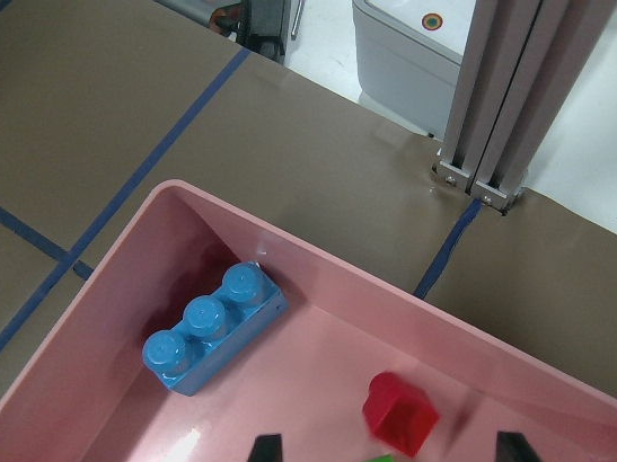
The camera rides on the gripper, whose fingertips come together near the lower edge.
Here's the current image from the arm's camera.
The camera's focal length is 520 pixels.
- In a straight line, how far is the small red block at <400, 416> from the fingertips in inches?
- The small red block at <400, 416> is 7.1 inches away.
